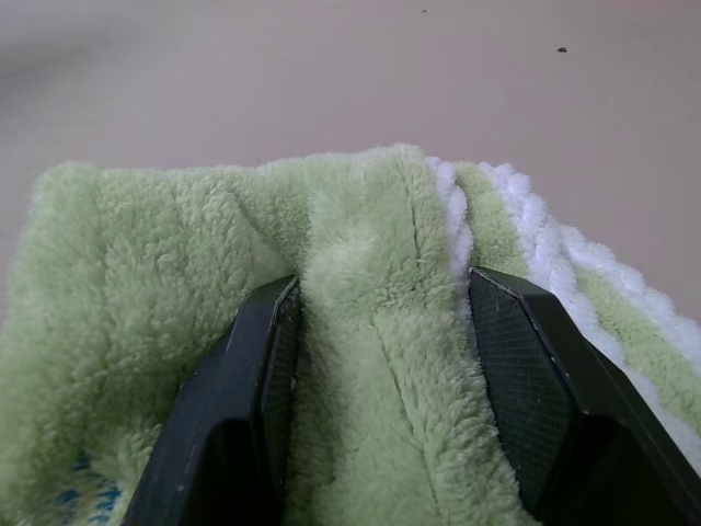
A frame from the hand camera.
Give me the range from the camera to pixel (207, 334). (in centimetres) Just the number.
7.9
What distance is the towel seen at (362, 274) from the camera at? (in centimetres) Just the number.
9.0
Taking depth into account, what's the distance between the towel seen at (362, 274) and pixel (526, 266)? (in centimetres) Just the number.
4.2
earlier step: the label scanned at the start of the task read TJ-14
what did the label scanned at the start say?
TJ-14
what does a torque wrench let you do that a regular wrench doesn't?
it lets you tighten a bolt to a specific, measured amount of torque.
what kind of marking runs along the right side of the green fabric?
fluffy white stripes
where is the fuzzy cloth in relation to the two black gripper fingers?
part of the cloth is between the two black fingers, and it also spreads out on either side of them.
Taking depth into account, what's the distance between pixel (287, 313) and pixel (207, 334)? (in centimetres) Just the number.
1.5
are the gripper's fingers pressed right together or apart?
apart, with a gap between them
